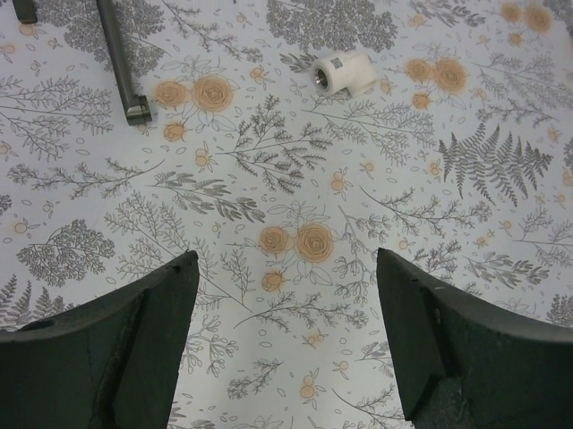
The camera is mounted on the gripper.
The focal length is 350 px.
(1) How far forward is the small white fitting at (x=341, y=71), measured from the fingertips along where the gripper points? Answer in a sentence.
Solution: Ignoring sideways offset, the small white fitting at (x=341, y=71) is ahead of the fingertips along the gripper's pointing direction by 25.1 cm.
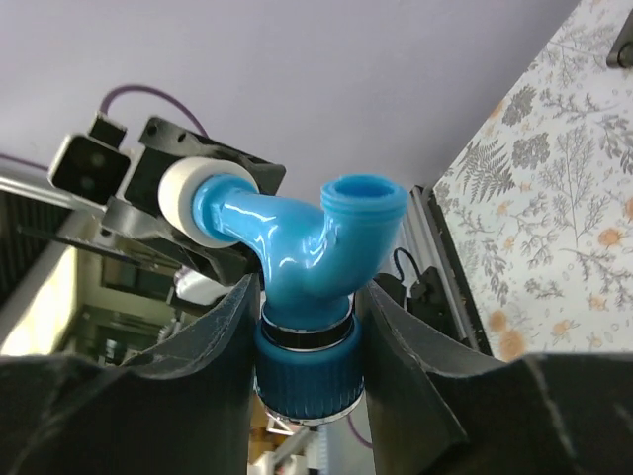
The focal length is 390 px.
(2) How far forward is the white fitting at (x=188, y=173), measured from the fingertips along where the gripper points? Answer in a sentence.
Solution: Ignoring sideways offset, the white fitting at (x=188, y=173) is ahead of the fingertips along the gripper's pointing direction by 4.5 cm.
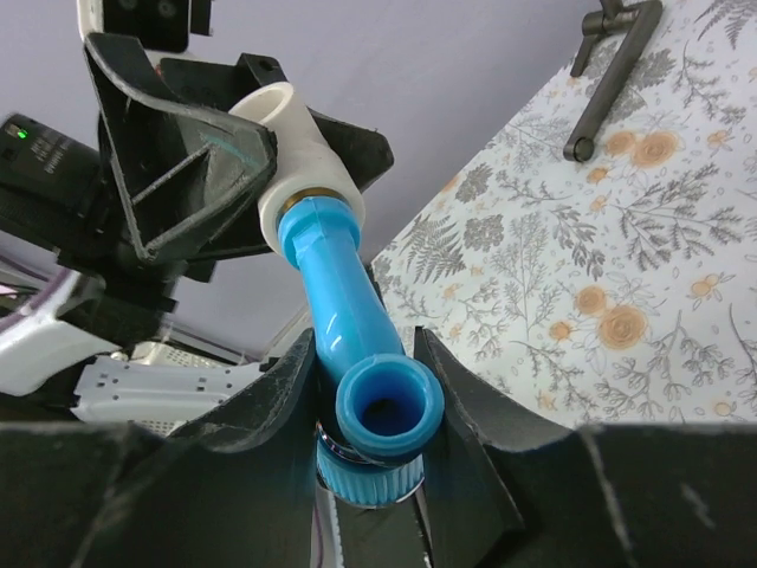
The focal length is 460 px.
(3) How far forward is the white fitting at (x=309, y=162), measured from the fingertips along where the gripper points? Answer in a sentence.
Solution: Ignoring sideways offset, the white fitting at (x=309, y=162) is ahead of the fingertips along the gripper's pointing direction by 4.9 cm.
